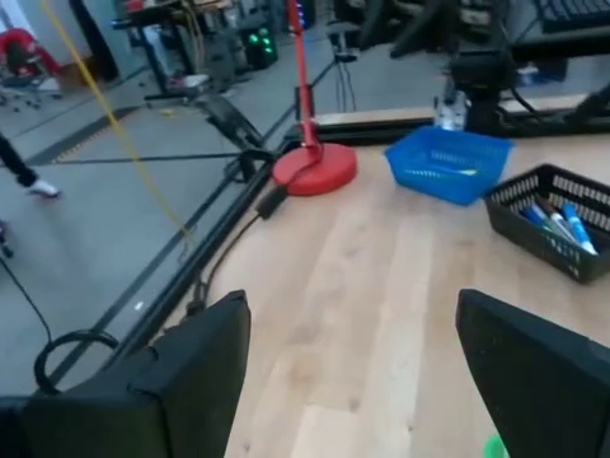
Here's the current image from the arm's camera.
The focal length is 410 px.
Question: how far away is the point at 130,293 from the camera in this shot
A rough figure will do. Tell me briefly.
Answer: Depth: 2.01 meters.

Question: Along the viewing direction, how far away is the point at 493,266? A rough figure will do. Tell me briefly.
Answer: Looks like 0.46 meters.

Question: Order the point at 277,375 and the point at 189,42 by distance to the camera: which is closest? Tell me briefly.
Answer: It looks like the point at 277,375 is nearer.

